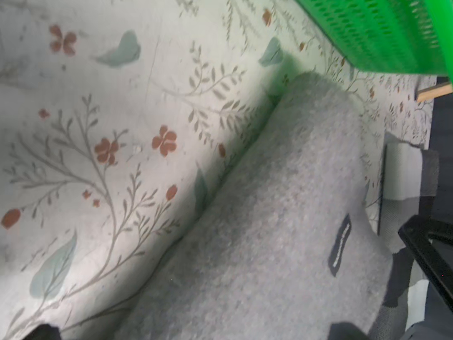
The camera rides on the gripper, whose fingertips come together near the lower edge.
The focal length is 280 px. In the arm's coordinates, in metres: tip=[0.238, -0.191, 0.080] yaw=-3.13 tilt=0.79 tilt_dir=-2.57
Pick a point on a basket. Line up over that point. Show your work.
Basket: at (398, 12)
Spot straight below the gripper: (105, 272)
Error right in the picture ≈ 0.183 m
Error up in the picture ≈ 0.150 m
Picture right, in the arm's axes = (cos(yaw), sin(yaw)) = (cos(-3.13), sin(-3.13)) = (-1.000, -0.012)
Picture up, in the arm's axes = (-sin(yaw), cos(yaw)) = (0.012, -1.000)
Move = error right * picture right + error up * picture up = 0.183 * (-1.000, -0.012) + 0.150 * (0.012, -1.000) = (-0.181, -0.152) m
Target = tip + move = (0.238, -0.191) + (-0.181, -0.152) = (0.057, -0.343) m
Length of the move = sqrt((-0.181)^2 + (-0.152)^2) = 0.236 m
Lined up before moving (within 0.02 m)? 0.236 >= 0.02, so no
